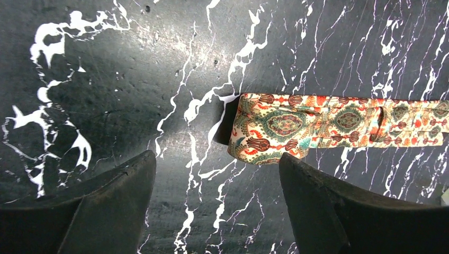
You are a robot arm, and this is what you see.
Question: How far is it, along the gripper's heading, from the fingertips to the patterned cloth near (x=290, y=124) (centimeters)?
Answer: 3.7 cm

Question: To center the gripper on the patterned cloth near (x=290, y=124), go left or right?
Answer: right

